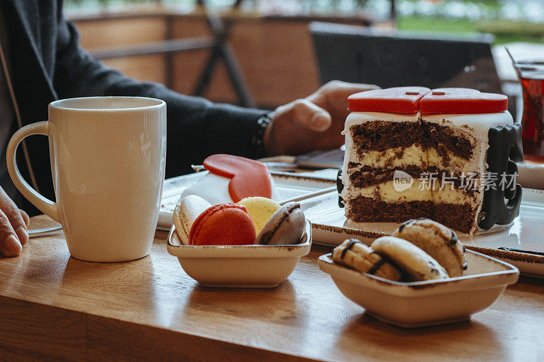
the slice of layered cake, width
Use centimetres.
About 13.4 cm
Whats the length of the white square bowl located at (425, 292)
Use centimetres.
About 9.9 cm
How wide does the white ceramic mug measure in centimetres?
About 10.1 cm
Longest visible extent of the brown macaron located at (364, 260) in centimetres?
About 4.1 cm
What would the macaron located at (409, 259) measure tip to tip in centimetres?
About 4.7 cm
In the actual world, the white ceramic mug located at (102, 173) is how far from the macaron located at (409, 259) in centimetres?
About 21.5 cm
